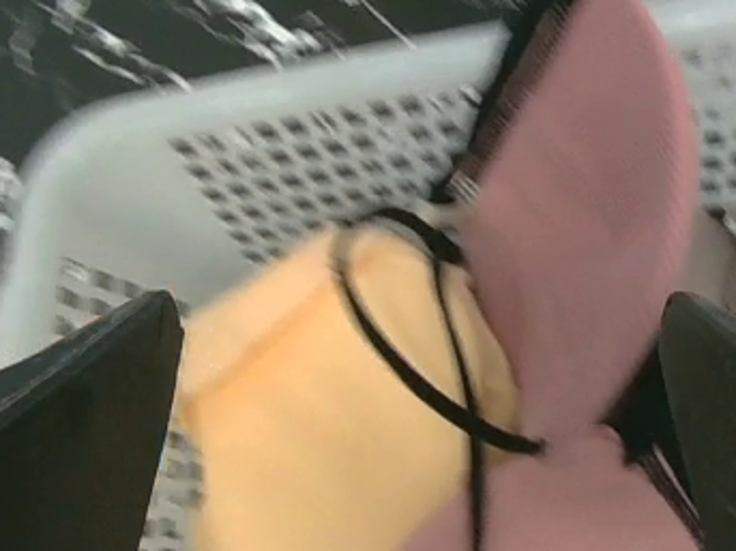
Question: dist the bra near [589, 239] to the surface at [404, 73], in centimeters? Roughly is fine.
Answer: about 8 centimeters

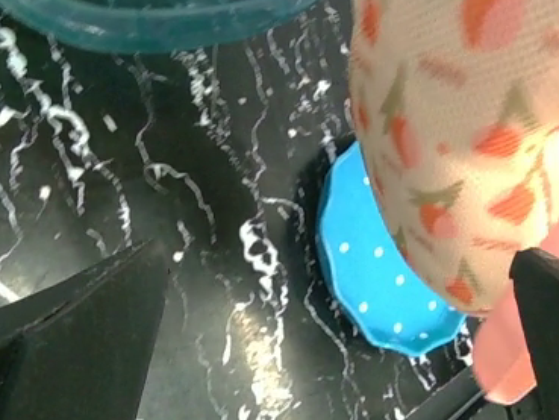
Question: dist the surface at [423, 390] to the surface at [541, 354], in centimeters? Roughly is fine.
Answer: about 42 centimeters

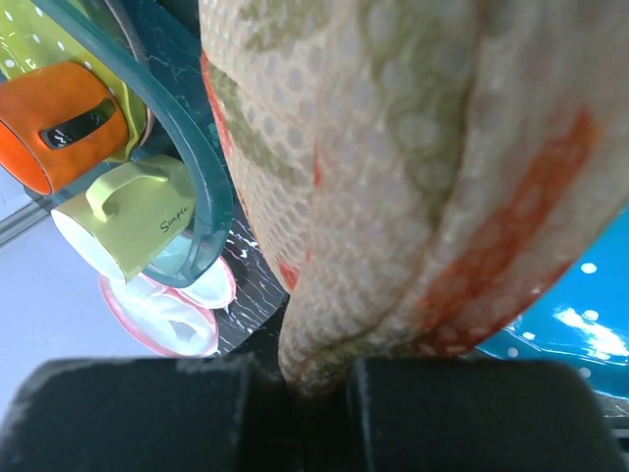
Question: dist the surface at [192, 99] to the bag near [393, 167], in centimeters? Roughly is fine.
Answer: about 30 centimeters

